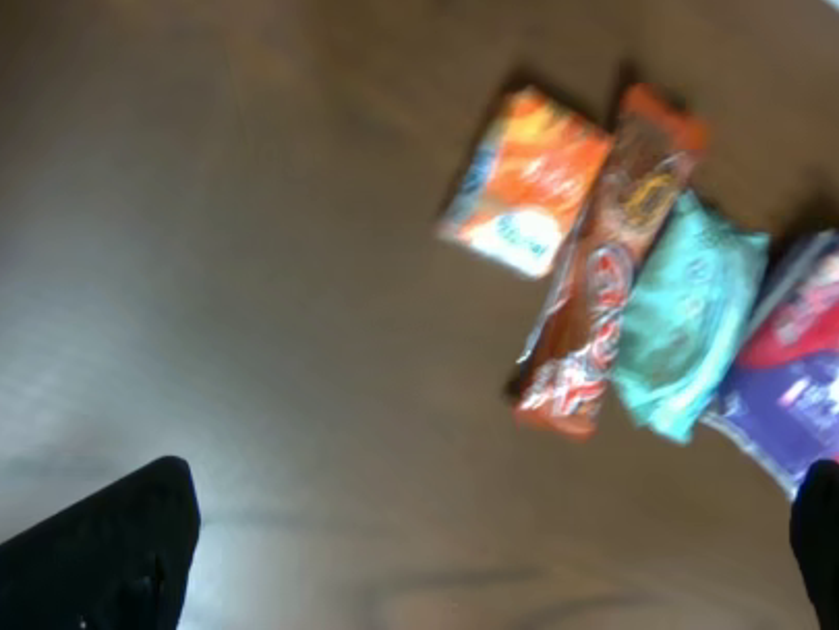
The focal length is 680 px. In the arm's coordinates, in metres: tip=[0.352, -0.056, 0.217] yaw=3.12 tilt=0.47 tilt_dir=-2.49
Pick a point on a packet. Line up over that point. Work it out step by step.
Packet: pixel (566, 359)
Going straight down, the gripper lands at: (302, 253)
Gap right in the picture ≈ 0.123 m
Gap up in the picture ≈ -0.056 m
Picture right, in the arm's axes = (cos(yaw), sin(yaw)) = (cos(3.12), sin(3.12)) = (-1.000, 0.022)
Picture up, in the arm's axes = (-sin(yaw), cos(yaw)) = (-0.022, -1.000)
Move = gap right * picture right + gap up * picture up = 0.123 * (-1.000, 0.022) + (-0.056) * (-0.022, -1.000) = (-0.122, 0.059) m
Goal = tip + move = (0.352, -0.056) + (-0.122, 0.059) = (0.230, 0.003) m
Distance to move = sqrt((-0.122)^2 + 0.059^2) = 0.136 m
Lined up before the move (within 0.02 m)? 0.136 >= 0.02, so no
